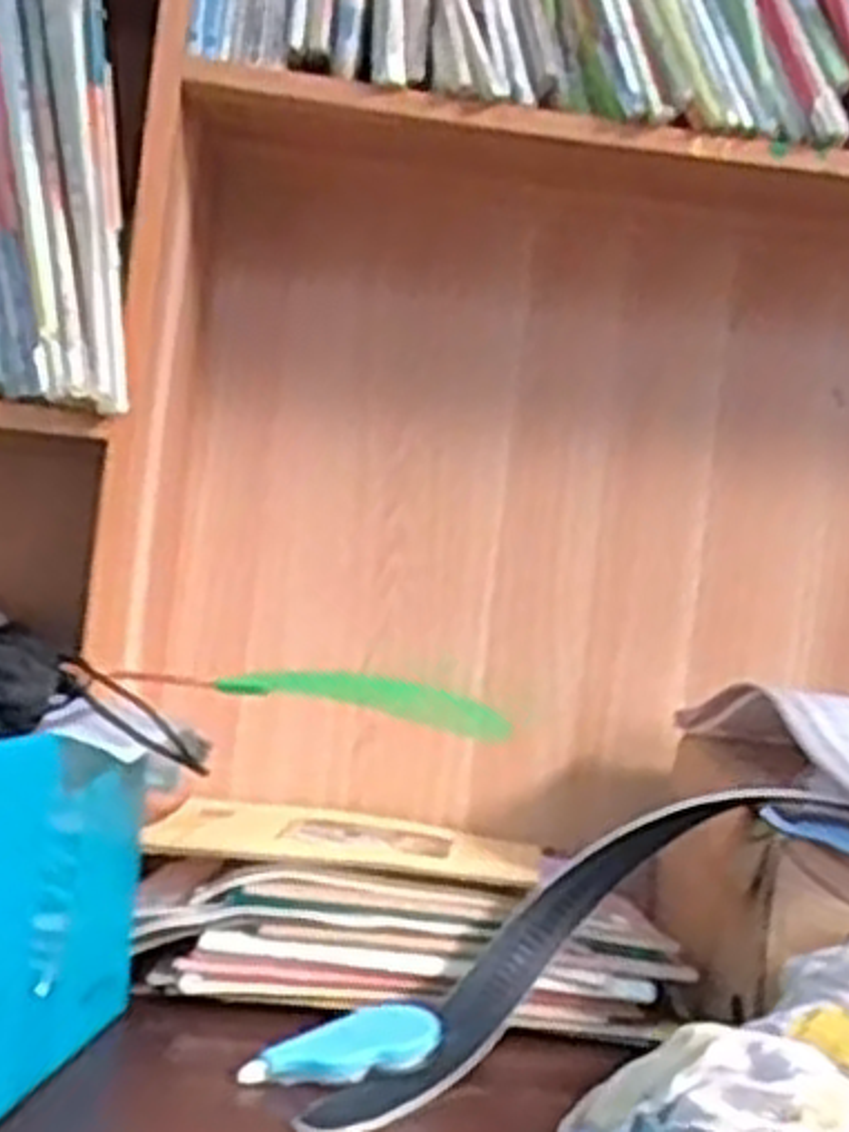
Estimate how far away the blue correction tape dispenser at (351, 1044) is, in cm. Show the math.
Opposite edges: (237, 1073), (442, 1027)
Actual span ≈ 10.3 cm
Apparent span = √((442 - 237)² + (1073 - 1027)²) = 210 px
Focal length ≈ 1400 px
Depth = focal length · actual span / apparent span = 1400 · 10.3 / 210 = 68.7 cm
